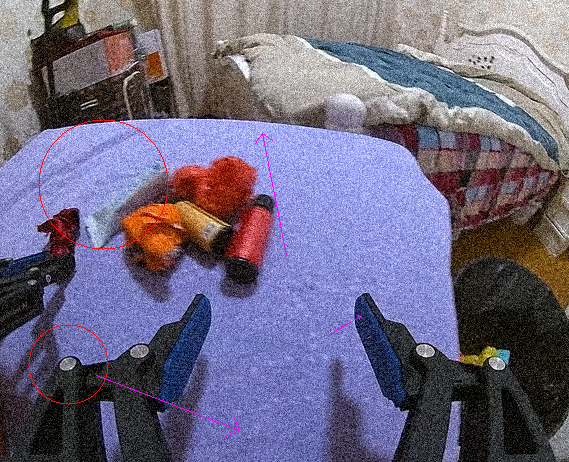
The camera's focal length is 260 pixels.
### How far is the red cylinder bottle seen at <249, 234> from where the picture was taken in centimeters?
Approximately 16.7 cm.

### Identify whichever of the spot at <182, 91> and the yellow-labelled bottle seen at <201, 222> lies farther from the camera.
The spot at <182, 91> is farther.

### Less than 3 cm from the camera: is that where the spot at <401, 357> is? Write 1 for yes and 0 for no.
0

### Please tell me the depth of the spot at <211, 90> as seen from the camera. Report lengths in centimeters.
I'd estimate 170.3 cm.

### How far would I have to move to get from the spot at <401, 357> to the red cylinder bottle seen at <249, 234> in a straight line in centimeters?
11.9 cm or so.

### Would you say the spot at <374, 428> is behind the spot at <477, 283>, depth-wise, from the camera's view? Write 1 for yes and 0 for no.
0

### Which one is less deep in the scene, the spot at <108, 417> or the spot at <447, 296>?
The spot at <108, 417> is in front.

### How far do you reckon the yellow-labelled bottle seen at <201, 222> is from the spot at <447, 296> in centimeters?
I get 18.0 cm.

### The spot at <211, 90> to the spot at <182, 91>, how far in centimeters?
Just about 22.3 cm.

